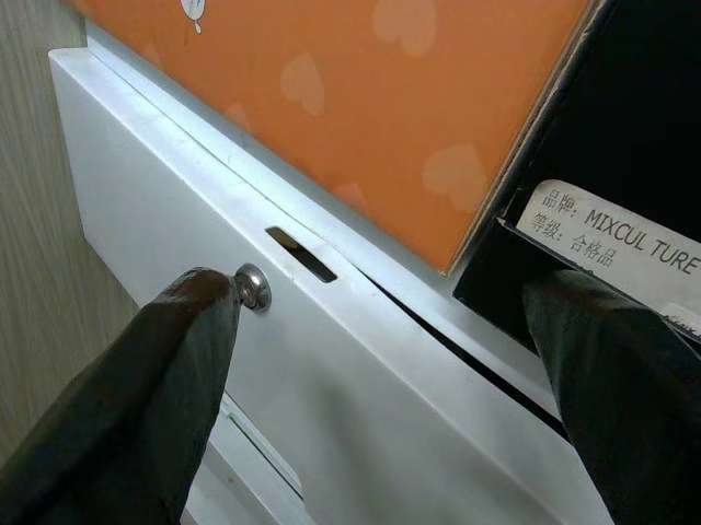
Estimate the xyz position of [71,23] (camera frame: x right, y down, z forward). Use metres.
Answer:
(-0.149, -0.127, 0.237)

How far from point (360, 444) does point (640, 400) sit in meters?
0.107

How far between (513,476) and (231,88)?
0.490ft

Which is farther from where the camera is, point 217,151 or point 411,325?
point 217,151

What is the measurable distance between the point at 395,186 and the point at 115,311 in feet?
1.147

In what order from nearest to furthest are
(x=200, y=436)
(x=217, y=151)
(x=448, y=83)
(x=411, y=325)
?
(x=200, y=436) < (x=448, y=83) < (x=411, y=325) < (x=217, y=151)

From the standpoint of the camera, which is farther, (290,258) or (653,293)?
(290,258)

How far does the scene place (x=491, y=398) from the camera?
0.122 m

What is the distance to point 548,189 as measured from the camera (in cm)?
10.1

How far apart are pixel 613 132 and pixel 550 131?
0.040 ft

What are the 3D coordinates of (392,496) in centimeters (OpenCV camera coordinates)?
(1.4, 8.0, 15.0)

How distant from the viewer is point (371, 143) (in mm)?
126

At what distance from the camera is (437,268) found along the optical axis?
0.125 meters

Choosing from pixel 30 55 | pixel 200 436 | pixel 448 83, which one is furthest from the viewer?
pixel 30 55

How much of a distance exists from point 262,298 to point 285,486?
8.30 inches

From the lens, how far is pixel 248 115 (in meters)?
0.157

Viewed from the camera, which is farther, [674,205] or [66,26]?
[66,26]

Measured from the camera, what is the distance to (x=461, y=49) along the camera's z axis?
100mm

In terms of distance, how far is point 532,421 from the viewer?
0.385ft

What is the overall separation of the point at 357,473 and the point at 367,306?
0.065 m

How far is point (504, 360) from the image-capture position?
0.409 ft

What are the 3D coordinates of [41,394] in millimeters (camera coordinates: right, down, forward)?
(-267, 116, 385)

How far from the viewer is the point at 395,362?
0.130m
